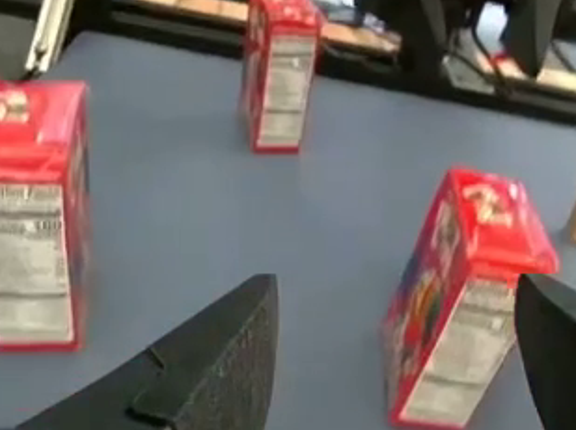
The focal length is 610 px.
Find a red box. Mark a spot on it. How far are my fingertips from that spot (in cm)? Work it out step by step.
Where the fingertips would meet: pixel (413, 305), depth ≈ 10.9 cm
Red box: pixel (19, 147), depth ≈ 24.9 cm
Ahead = object depth - fingertip depth = 24.9 - 10.9 = 14.0 cm
Right of the fingertips ≈ -15.0 cm
Down from the fingertips ≈ -4.1 cm
Distance = sqrt(ahead^2 + right^2 + down^2) = sqrt(14.0^2 + (-15.0)^2 + (-4.1)^2) = 20.9 cm
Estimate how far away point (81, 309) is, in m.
0.32
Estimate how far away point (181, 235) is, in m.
0.41
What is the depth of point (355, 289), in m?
0.40
